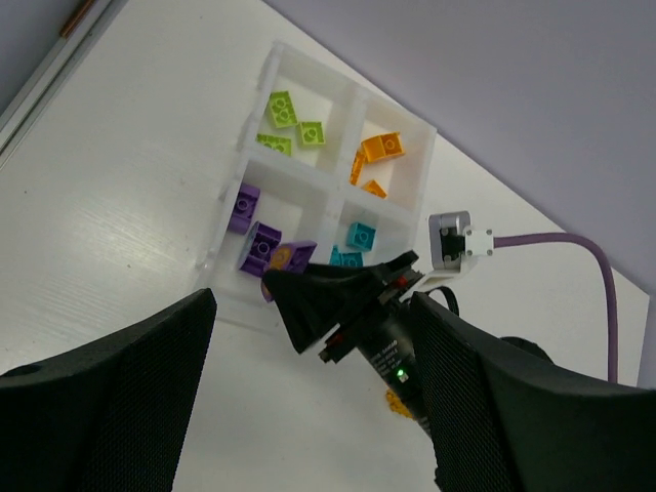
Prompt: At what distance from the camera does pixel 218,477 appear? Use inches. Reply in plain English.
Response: Close to 18 inches.

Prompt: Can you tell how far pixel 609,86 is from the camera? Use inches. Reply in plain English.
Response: The depth is 19 inches.

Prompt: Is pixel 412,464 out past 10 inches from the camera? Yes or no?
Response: Yes

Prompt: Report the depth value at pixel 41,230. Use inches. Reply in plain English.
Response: Approximately 16 inches.

